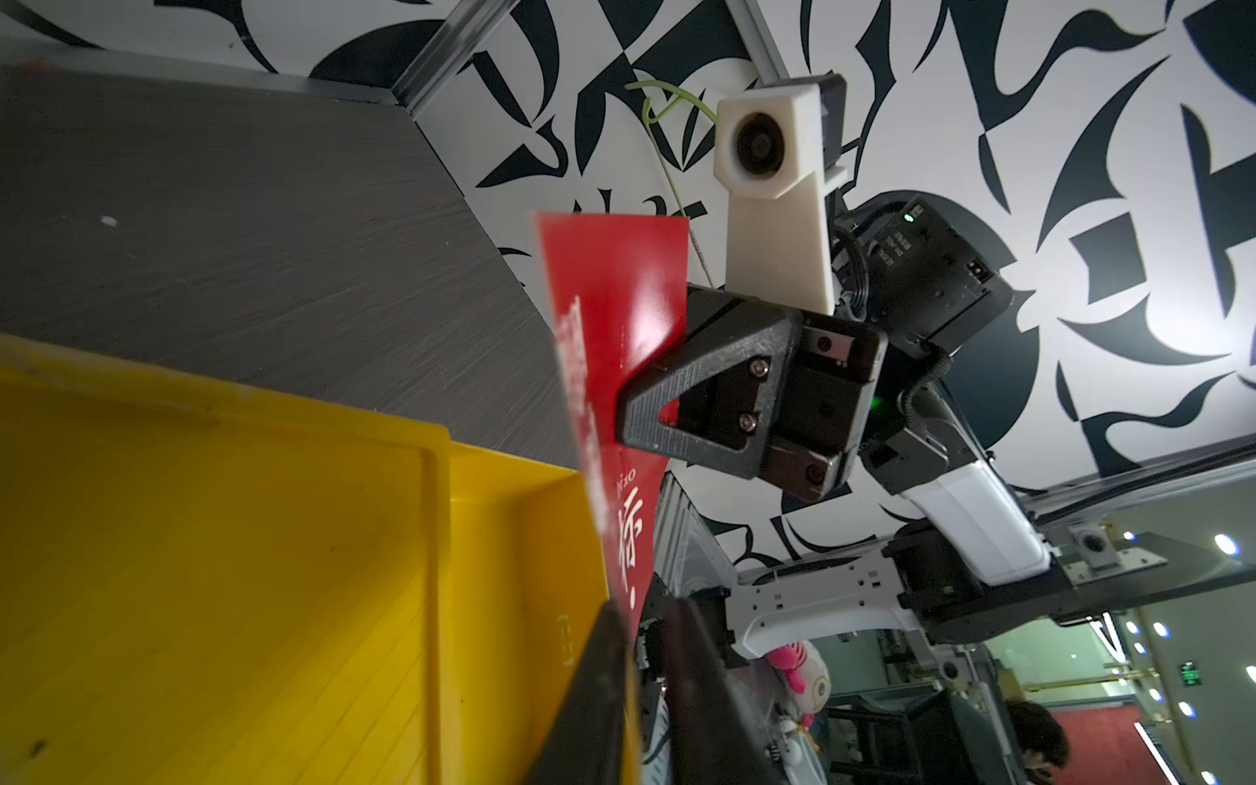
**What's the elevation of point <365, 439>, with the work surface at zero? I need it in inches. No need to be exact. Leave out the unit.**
9

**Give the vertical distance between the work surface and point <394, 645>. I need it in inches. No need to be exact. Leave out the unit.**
9

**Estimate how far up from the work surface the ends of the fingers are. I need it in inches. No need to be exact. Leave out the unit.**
13

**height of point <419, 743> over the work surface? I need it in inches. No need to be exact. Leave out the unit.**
9

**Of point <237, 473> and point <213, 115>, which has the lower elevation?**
point <213, 115>

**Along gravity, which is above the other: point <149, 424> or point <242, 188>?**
point <149, 424>

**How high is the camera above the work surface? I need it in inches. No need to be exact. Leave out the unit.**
15

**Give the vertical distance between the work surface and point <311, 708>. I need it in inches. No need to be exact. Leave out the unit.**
9

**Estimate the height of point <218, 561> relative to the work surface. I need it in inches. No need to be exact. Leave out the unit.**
9

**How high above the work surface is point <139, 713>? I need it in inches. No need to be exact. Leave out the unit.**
9

